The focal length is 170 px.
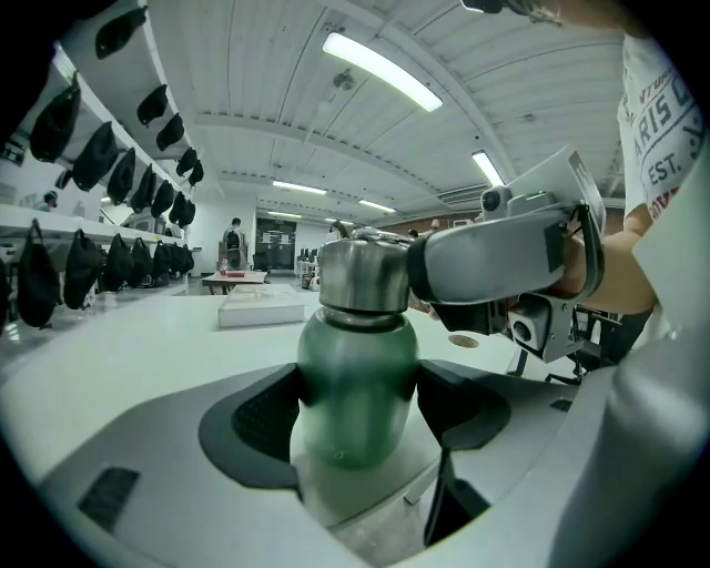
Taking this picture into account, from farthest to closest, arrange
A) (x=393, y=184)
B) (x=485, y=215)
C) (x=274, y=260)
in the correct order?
(x=274, y=260), (x=393, y=184), (x=485, y=215)

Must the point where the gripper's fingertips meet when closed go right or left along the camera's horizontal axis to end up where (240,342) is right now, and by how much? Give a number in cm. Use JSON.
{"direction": "left", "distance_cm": 18.8}

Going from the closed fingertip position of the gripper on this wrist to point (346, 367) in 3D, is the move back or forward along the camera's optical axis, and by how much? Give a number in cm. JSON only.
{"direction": "back", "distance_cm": 3.3}

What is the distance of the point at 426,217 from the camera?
4670mm

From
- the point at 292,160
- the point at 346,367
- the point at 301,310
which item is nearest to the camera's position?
the point at 346,367

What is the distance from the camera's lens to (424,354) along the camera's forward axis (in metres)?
0.230

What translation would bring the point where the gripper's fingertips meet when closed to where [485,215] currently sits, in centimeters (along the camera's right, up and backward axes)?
(9.9, 10.9, -0.4)

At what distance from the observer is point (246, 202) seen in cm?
417.7

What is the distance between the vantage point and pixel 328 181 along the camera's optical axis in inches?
147.31

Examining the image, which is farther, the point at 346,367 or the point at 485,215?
the point at 485,215

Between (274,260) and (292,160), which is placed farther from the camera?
(274,260)

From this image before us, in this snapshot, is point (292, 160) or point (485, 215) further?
point (292, 160)

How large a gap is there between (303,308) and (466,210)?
507.8 cm

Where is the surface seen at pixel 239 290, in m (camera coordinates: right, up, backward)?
(-0.307, -0.022, -0.385)

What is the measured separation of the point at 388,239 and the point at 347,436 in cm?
11.7

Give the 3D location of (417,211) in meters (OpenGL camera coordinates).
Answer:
(1.903, 2.205, -4.828)

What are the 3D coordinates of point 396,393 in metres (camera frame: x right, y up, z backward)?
(0.022, -0.063, -0.083)

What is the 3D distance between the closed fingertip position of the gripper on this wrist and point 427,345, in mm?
192

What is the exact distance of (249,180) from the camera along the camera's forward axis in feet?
10.722

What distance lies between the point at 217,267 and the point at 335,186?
157.80 inches

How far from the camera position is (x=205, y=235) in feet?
12.166

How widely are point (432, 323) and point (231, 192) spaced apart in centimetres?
587.9

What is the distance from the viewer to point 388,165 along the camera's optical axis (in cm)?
282.9

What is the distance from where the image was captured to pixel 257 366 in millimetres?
176

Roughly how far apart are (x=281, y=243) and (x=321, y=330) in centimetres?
566.4

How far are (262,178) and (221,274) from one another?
10.147ft

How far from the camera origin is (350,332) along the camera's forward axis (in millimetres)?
81
